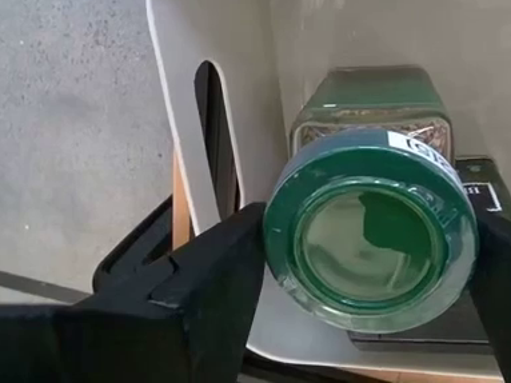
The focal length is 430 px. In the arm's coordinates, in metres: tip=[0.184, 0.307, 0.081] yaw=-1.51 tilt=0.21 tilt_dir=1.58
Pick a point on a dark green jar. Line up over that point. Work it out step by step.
Dark green jar: pixel (371, 243)
Going straight down, the gripper lands at: (361, 222)
Gap right in the image ≈ 0.004 m
Gap up in the image ≈ 0.006 m (as if seen from straight overhead; perspective puts the point's pixel below the landing spot)
Image right, in the arm's axes = (cos(yaw), sin(yaw)) = (cos(-1.51), sin(-1.51)) = (0.061, -0.998)
Image up, in the arm's axes = (-sin(yaw), cos(yaw)) = (0.998, 0.061)
Move = gap right · image right + gap up · image up = 0.004 · (0.061, -0.998) + 0.006 · (0.998, 0.061) = (0.006, -0.004) m
Target = tip + move = (0.184, 0.307) + (0.006, -0.004) = (0.190, 0.303) m
Length of the move = √(0.006² + (-0.004)²) = 0.007 m
Lined up already (within 0.02 m)? 0.007 < 0.02, so yes
